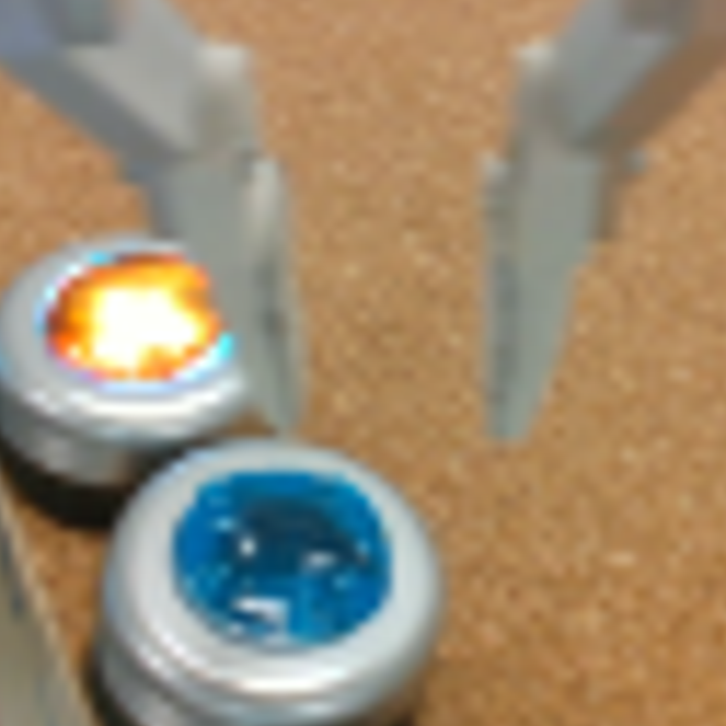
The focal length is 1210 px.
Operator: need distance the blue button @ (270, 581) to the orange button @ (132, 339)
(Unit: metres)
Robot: ~0.072 m
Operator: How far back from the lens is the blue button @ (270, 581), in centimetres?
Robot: That's 23.4 cm.
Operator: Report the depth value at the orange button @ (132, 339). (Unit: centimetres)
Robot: 27.6 cm or so.
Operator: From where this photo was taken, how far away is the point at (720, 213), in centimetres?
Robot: Its depth is about 40.8 cm.
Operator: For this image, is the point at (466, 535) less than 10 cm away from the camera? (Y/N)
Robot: N.
